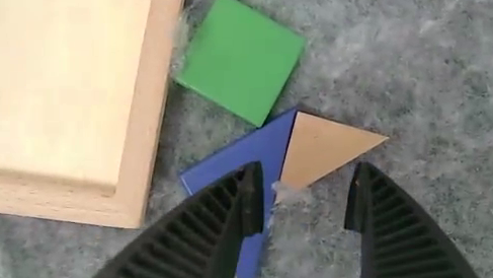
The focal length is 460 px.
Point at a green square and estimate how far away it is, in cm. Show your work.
Location: (241, 59)
Endpoints: (196, 35), (284, 84)
Size in pixels = √((284 − 196)² + (84 − 35)²) = 101 px
Real size ≈ 3.6 cm
Depth = focal length × real size / size in pixels = 460 × 3.6 / 101 = 16.4 cm
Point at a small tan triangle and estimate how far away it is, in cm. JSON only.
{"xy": [322, 144], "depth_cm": 16.5}
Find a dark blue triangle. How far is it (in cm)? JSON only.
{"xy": [266, 144], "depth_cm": 16.2}
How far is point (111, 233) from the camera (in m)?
0.161
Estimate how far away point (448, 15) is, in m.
0.180
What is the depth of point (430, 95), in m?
0.178
